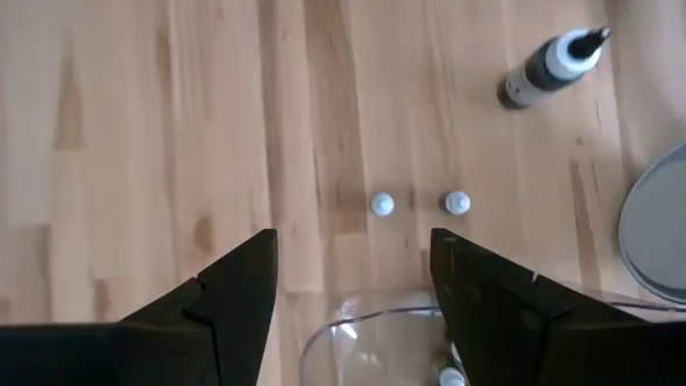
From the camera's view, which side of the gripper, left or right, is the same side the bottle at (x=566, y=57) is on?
Right
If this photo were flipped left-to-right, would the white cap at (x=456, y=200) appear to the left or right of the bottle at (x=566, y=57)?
Right
